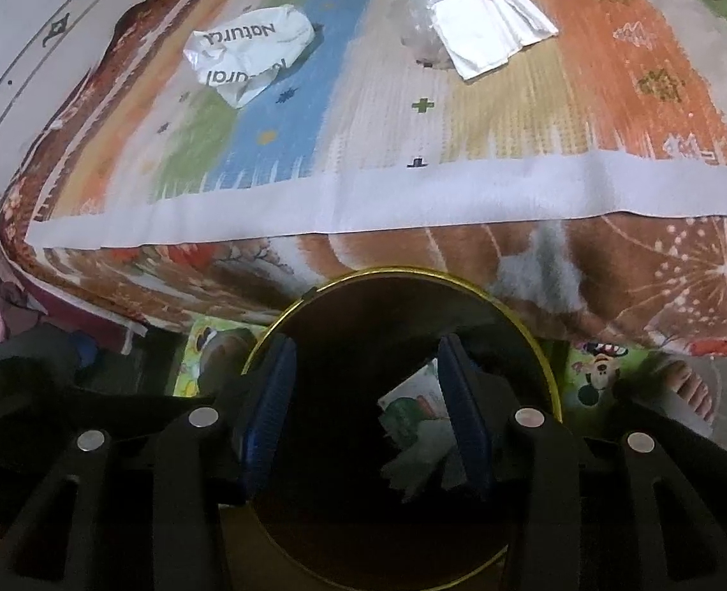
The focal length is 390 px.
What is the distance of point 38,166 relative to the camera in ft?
2.073

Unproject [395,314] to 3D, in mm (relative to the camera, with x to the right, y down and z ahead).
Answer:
(28, 17, 353)

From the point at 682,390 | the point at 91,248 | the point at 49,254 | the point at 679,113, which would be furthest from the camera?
the point at 49,254

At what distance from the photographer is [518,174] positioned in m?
0.218

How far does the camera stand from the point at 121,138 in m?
0.477

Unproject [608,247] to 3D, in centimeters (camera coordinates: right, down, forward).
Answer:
(15.0, -2.6, 20.5)

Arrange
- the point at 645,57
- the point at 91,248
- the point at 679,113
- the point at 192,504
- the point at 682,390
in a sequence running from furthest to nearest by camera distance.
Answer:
the point at 91,248
the point at 682,390
the point at 645,57
the point at 679,113
the point at 192,504

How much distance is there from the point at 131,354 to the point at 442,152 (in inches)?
35.93

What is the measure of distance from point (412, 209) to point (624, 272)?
146 mm

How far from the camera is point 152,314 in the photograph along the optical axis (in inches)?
29.94

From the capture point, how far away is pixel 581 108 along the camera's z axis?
0.689ft

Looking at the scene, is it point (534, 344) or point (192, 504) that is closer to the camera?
point (192, 504)

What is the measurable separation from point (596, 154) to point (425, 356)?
0.300 m

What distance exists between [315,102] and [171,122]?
0.235m

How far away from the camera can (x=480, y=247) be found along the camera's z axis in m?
0.242

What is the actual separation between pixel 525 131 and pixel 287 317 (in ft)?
0.742

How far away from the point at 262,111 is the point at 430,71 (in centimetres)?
17.1

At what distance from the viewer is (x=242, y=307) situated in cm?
50.7

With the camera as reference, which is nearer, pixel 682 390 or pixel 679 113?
pixel 679 113

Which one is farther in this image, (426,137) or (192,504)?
(426,137)

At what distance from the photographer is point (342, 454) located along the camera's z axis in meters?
0.423

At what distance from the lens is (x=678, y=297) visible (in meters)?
0.199

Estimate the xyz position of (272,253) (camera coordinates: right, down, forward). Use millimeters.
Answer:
(-73, -33, 308)
